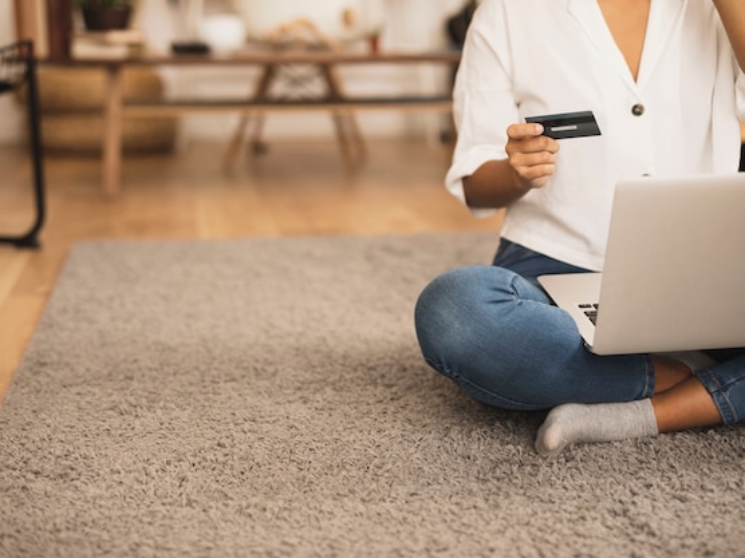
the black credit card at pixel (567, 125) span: 0.09 m
